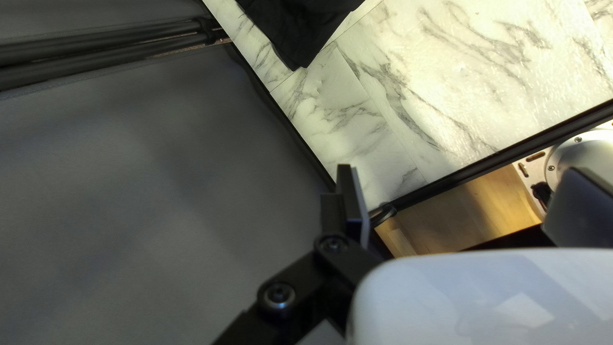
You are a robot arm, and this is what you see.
For the curtain located at (128, 191) versus pixel (312, 191), closer to the camera is the curtain located at (128, 191).
As the crow flies, the curtain located at (128, 191) to pixel (162, 233) is 0.062 m.
Checking pixel (322, 279) against pixel (391, 331), the one with less depth is pixel (391, 331).
The estimated distance from pixel (474, 36) to pixel (322, 279) is 0.544 m.
Going straight from pixel (312, 191) to pixel (391, 331) covers 0.596 m.
